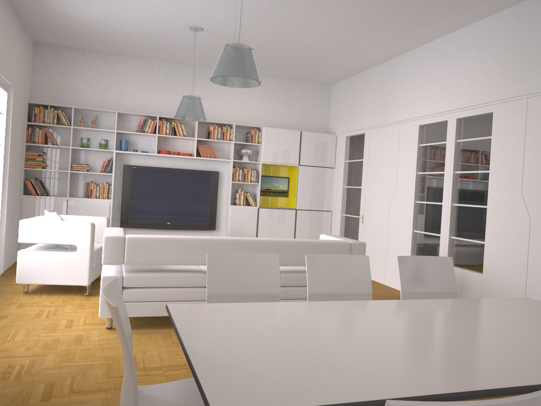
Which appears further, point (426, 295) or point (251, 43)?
point (251, 43)

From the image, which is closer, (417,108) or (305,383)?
(305,383)

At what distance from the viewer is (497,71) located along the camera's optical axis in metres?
5.26

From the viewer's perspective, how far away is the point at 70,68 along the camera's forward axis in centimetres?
783

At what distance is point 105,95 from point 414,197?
5.34 meters

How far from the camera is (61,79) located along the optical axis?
7793mm

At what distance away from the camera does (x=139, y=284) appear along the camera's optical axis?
4.22m

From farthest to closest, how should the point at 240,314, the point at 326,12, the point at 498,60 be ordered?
the point at 326,12, the point at 498,60, the point at 240,314

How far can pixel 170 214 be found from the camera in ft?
27.1

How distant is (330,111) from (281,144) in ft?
4.68

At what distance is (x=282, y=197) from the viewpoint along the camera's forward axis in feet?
29.5

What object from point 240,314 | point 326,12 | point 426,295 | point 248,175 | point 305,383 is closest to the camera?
point 305,383

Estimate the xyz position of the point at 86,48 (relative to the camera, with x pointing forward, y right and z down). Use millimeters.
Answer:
(7791, -3063, -2407)

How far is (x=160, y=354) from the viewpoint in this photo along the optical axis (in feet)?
12.0

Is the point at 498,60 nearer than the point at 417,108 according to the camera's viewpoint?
Yes

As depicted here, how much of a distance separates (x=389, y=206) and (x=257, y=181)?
251cm

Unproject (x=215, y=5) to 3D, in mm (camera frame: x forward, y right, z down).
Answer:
(5589, -659, -2244)

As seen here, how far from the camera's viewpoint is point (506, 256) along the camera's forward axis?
5.00 metres

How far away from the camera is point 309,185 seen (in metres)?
8.84

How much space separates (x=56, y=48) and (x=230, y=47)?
16.8 ft

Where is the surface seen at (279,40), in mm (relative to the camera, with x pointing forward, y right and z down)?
(6762, 126, -2204)

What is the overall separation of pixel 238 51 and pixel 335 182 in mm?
5334

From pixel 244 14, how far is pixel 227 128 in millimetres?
2836
